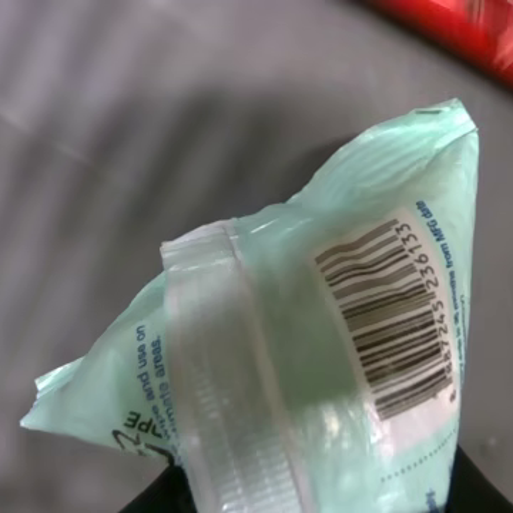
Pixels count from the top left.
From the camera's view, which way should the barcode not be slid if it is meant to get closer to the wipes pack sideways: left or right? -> Right
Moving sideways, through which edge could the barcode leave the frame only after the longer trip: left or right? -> Left
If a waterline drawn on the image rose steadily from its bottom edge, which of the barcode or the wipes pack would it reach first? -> The wipes pack
